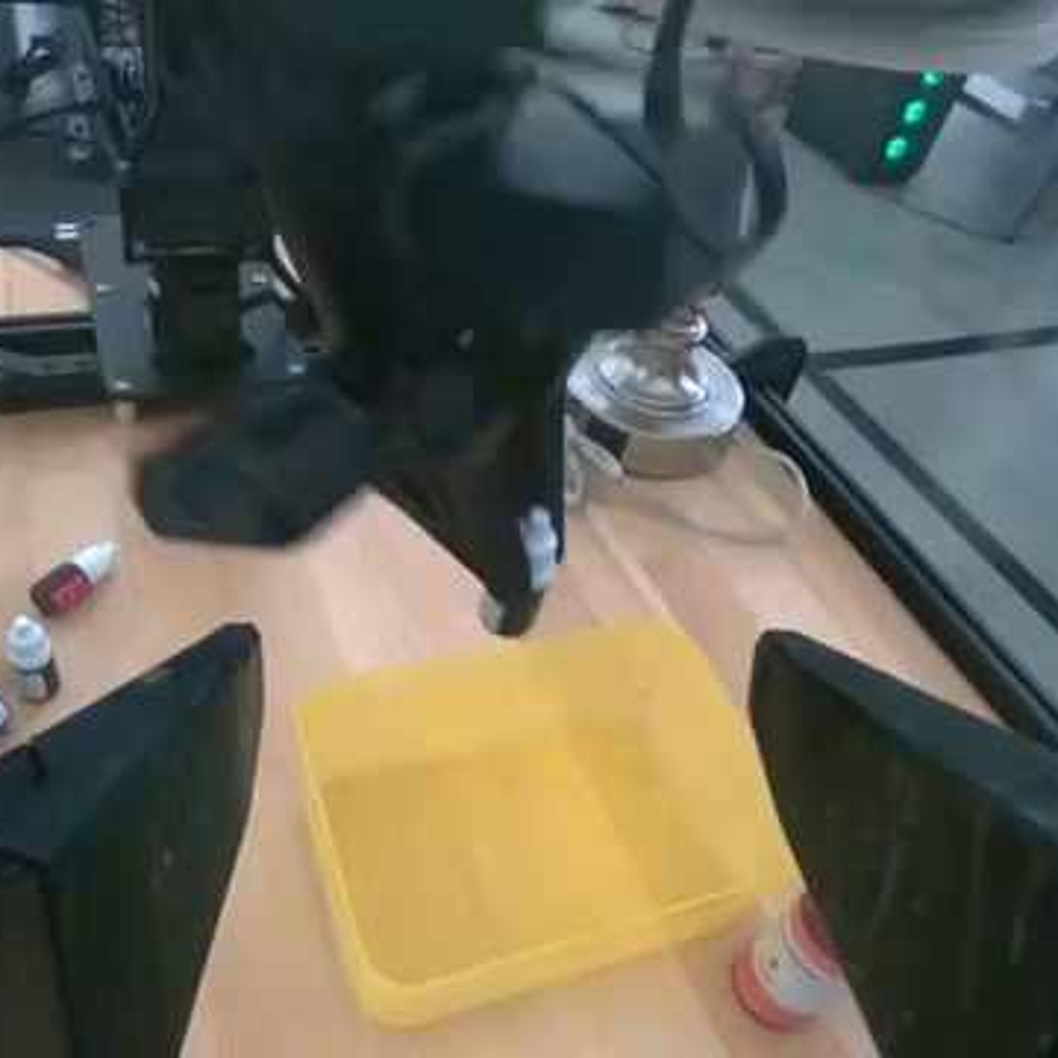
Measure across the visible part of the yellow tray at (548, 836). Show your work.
Physical size ≈ 13.9 cm
Opposite edges: (492, 654), (584, 967)
Apparent size = sqrt((584 - 492)^2 + (967 - 654)^2) = 326 px
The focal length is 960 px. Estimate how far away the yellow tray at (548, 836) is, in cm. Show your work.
Depth = focal length * physical size / apparent size = 960 * 13.9 / 326 = 40.9 cm
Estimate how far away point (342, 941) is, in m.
0.378
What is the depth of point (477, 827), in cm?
42.7
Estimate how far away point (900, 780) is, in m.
0.079
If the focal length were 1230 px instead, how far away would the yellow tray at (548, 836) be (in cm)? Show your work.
Depth = focal length * physical size / apparent size = 1230 * 13.9 / 326 = 52.4 cm
